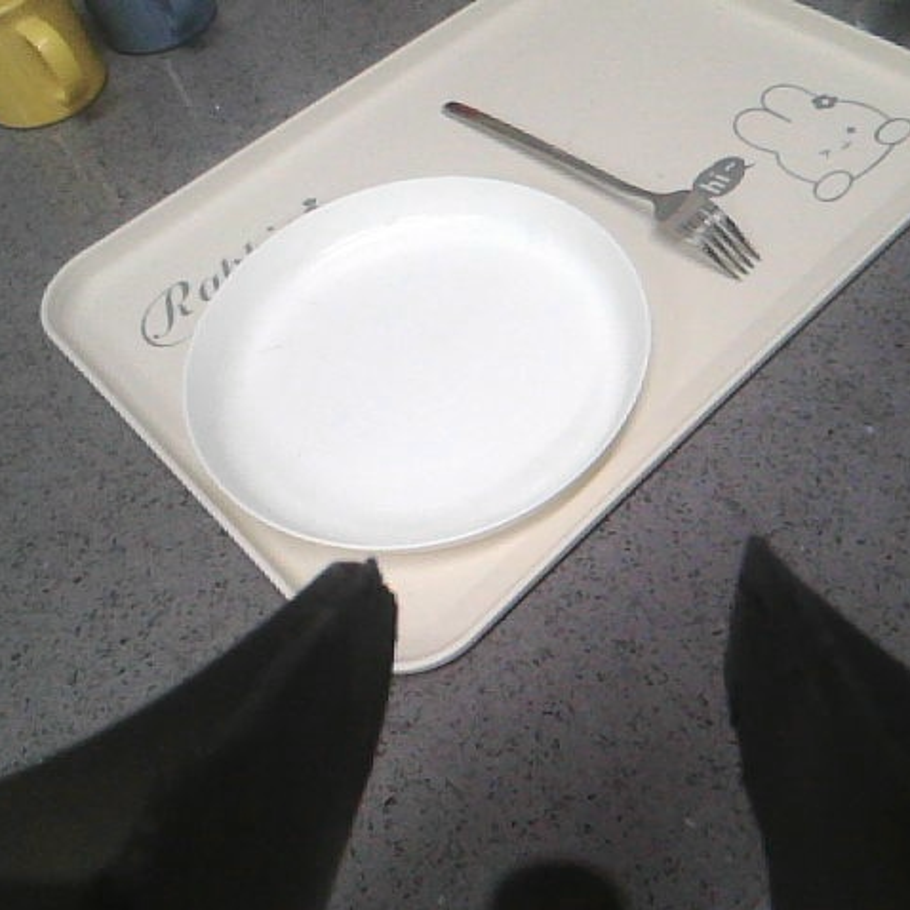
For horizontal centring in the image, the fork seen at 688,217 has to move to the left.
Looking at the image, the plate seen at 417,362 is positioned relative to the tray seen at 823,132 in this vertical direction: down.
To reach the fork seen at 688,217, the plate seen at 417,362 would have to move horizontally in the image, toward the right.
Horizontal move in the image needed to bring the plate seen at 417,362 to the tray seen at 823,132: right.
Vertical direction of the plate seen at 417,362 from the fork seen at 688,217 in the frame: down
